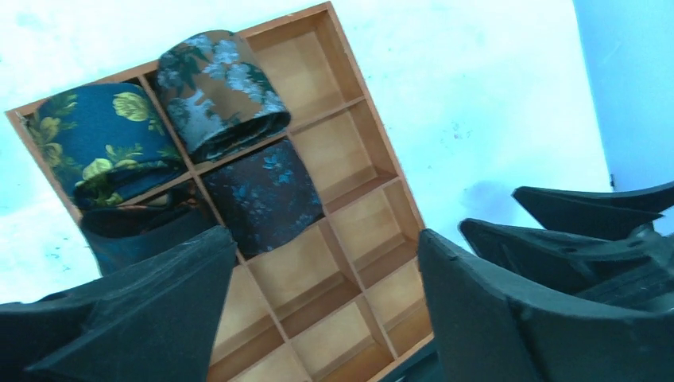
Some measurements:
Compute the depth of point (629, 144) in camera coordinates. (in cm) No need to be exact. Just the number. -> 53
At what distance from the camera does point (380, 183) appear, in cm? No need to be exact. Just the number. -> 34
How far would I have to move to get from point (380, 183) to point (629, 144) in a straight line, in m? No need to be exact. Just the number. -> 0.46
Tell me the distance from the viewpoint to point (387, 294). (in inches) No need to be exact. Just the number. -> 15
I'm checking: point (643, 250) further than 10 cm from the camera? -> Yes.
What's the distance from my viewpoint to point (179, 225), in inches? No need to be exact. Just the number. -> 9
